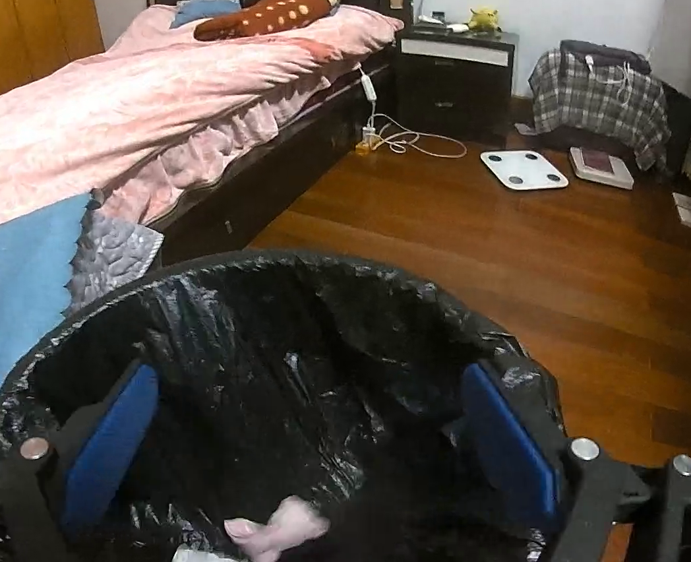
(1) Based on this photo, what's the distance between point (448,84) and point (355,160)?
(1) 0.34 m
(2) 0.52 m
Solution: 2
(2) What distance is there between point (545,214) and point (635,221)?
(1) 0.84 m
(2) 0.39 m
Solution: 2
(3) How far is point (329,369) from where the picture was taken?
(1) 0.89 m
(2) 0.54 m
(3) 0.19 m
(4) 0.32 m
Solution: 4
